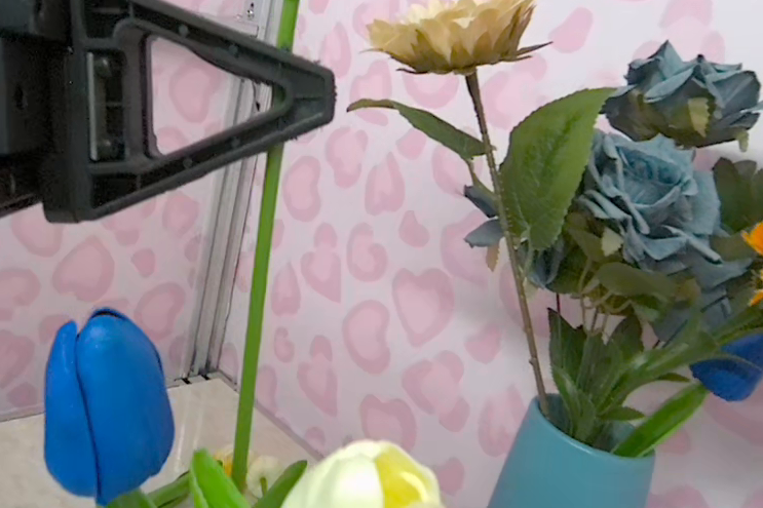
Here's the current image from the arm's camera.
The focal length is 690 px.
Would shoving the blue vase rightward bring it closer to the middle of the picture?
no
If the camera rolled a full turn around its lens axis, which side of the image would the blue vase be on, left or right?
right
